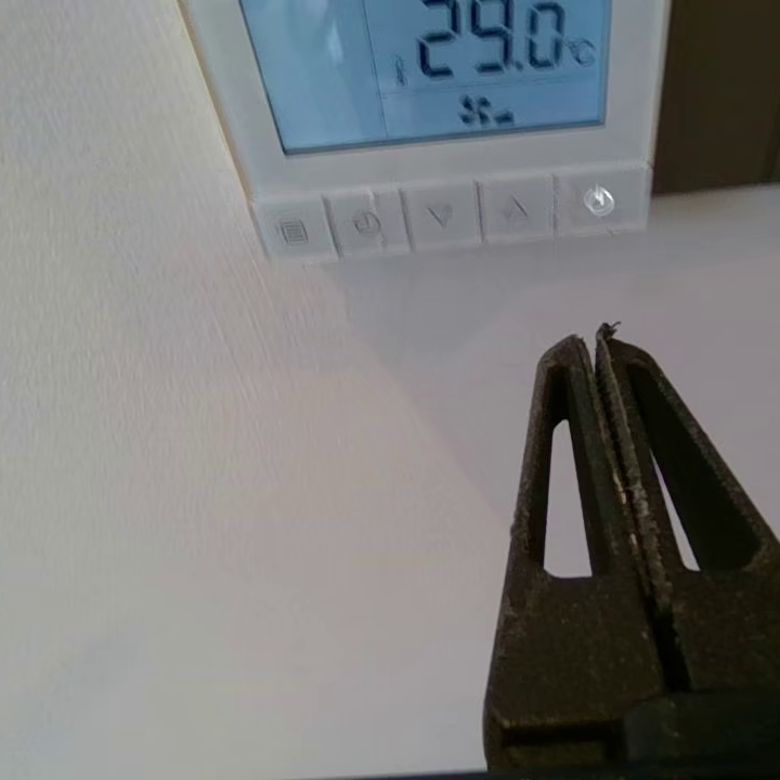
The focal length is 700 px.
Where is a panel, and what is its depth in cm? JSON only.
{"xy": [437, 151], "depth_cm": 15.1}
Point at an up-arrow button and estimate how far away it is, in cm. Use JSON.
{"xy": [515, 209], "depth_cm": 16.2}
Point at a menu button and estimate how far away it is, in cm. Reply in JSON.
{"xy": [294, 231], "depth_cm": 15.9}
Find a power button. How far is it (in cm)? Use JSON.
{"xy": [599, 200], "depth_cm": 16.2}
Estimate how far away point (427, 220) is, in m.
0.162
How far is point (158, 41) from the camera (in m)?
0.144
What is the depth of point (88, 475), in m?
0.226
